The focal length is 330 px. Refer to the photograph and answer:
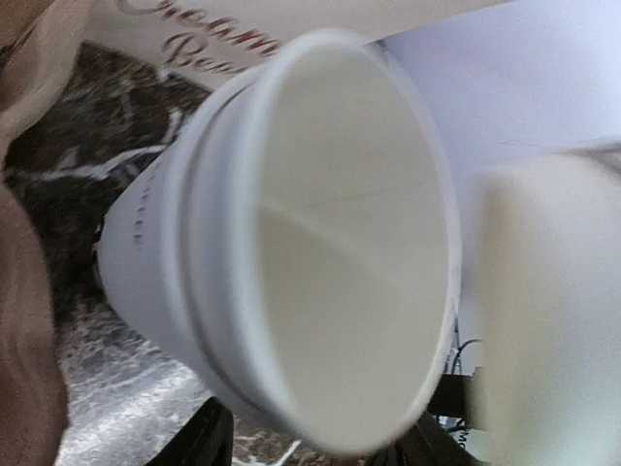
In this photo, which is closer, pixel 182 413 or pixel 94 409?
pixel 94 409

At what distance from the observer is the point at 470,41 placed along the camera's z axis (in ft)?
1.407

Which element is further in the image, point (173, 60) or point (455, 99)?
point (455, 99)

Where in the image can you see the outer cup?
(160,252)

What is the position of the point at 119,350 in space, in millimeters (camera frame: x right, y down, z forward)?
(-84, 54, 132)

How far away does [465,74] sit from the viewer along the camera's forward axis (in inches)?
17.83

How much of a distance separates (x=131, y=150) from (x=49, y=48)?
2.81 inches

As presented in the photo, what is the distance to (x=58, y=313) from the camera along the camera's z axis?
0.368ft

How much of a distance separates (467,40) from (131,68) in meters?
0.511

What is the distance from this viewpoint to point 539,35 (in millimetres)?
361

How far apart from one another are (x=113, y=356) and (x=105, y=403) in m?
0.023

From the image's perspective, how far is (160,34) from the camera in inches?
5.00

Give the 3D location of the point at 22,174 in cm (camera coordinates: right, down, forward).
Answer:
(-11.7, -2.5, 10.3)

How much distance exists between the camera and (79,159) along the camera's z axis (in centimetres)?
12.5

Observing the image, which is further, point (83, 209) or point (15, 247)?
point (83, 209)

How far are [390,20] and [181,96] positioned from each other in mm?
119

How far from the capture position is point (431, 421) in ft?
0.231

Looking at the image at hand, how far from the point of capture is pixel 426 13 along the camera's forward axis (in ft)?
0.380
